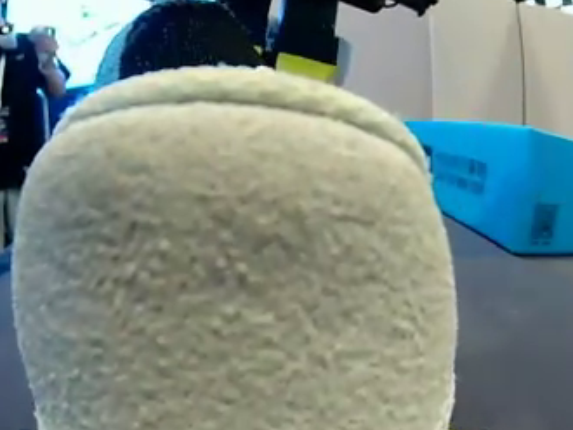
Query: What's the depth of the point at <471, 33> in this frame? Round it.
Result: About 65 inches.
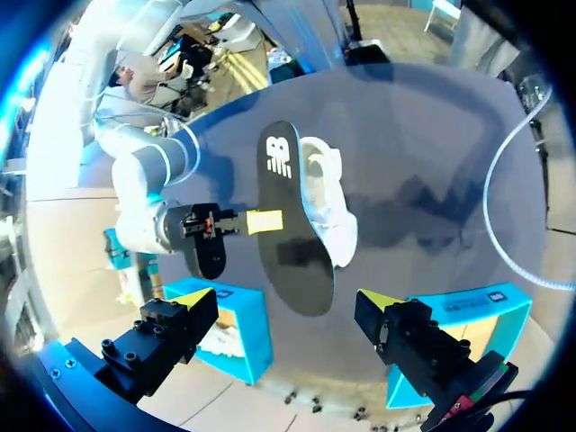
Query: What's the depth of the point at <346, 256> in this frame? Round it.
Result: About 15 inches.
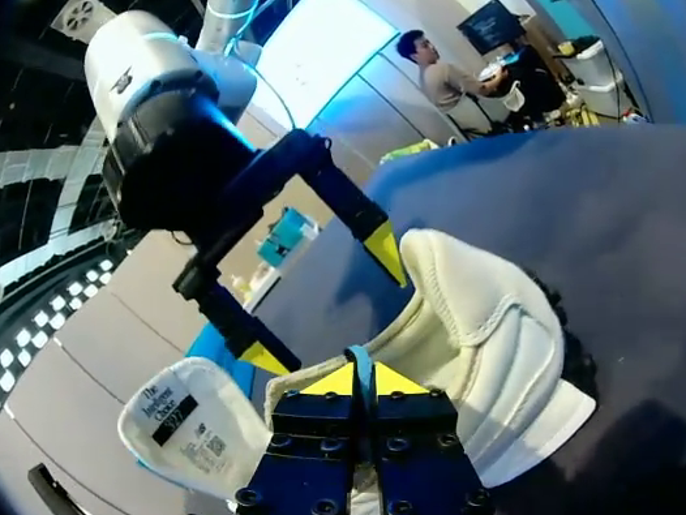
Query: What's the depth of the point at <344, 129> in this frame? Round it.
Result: About 76 inches.
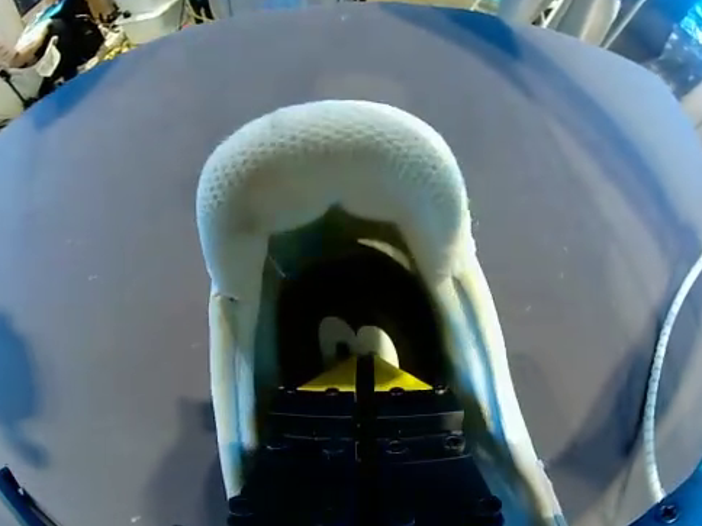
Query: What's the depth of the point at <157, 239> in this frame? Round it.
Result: About 6 inches.
